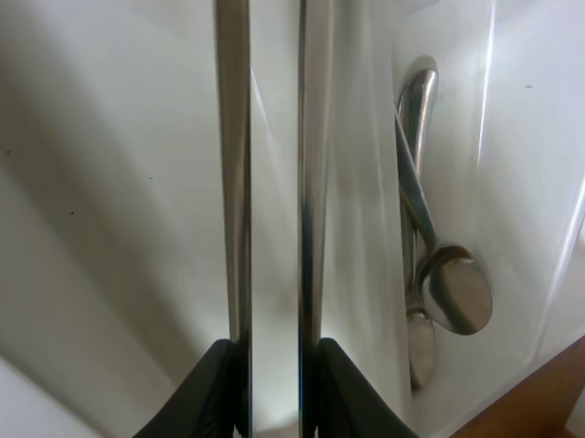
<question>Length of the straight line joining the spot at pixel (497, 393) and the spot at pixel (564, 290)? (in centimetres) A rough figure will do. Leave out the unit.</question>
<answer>9</answer>
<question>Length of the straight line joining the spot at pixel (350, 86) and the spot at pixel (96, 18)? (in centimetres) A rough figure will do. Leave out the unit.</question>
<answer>8</answer>
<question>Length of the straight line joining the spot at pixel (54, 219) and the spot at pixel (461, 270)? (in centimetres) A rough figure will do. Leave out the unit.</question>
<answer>19</answer>
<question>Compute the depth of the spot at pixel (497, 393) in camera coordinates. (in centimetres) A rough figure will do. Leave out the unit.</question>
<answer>25</answer>
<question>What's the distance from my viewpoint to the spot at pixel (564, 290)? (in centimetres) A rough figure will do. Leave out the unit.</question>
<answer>28</answer>
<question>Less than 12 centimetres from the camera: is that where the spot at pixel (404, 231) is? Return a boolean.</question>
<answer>False</answer>
